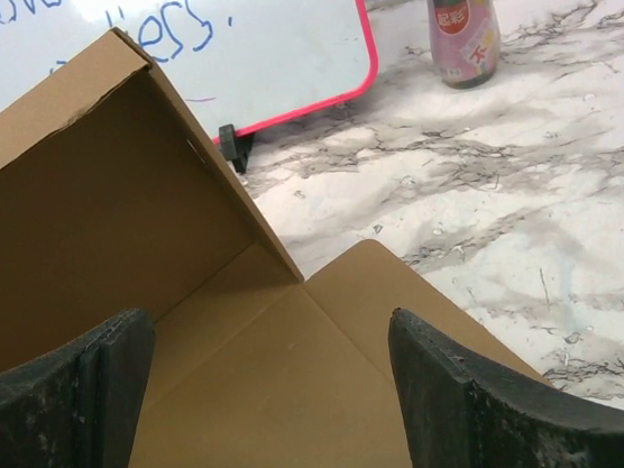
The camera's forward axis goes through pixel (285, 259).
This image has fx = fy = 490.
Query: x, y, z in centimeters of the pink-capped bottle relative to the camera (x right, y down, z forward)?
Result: (12.3, -16.6, 33.6)
